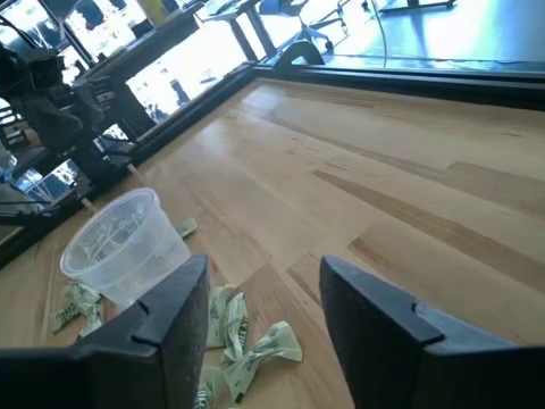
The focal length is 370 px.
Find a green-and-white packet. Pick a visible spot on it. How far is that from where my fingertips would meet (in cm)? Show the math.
Where the fingertips would meet: at (266, 268), depth ≈ 10.9 cm
Green-and-white packet: at (277, 344), depth ≈ 24.0 cm
Ahead = object depth − fingertip depth = 24.0 − 10.9 = 13.1 cm
Right of the fingertips ≈ 2.0 cm
Down from the fingertips ≈ 7.2 cm
Total distance = √(ahead² + right² + down²) = √(13.1² + 2.0² + 7.2²) = 15.1 cm
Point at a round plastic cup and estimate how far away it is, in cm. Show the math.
Pixel: (126, 249)
Edges: (84, 282), (166, 217)
Size in pixels = √((166 − 84)² + (282 − 217)²) = 105 px
Physical size ≈ 8.2 cm
Distance from the camera = focal length × physical size / size in pixels = 370 × 8.2 / 105 = 28.9 cm
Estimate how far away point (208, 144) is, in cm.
60.8
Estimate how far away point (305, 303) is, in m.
0.268
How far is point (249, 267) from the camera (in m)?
0.329
